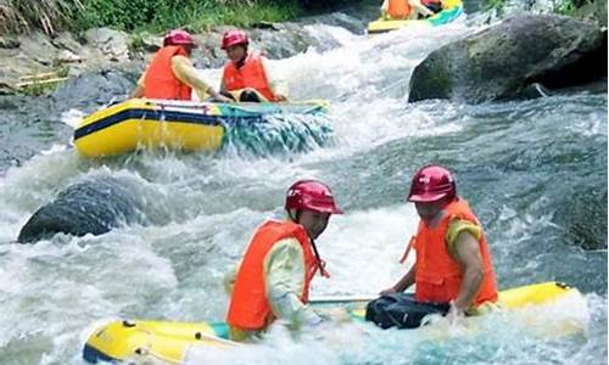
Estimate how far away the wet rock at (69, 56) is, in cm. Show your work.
Opposite edges: (56, 58), (82, 59)
Actual size ≈ 31.6 cm
Size in pixels = √((82 - 56)² + (59 - 58)²) = 26 px
Focal length ≈ 1100 px
Depth = focal length · actual size / size in pixels = 1100 · 31.6 / 26 = 1336.9 cm
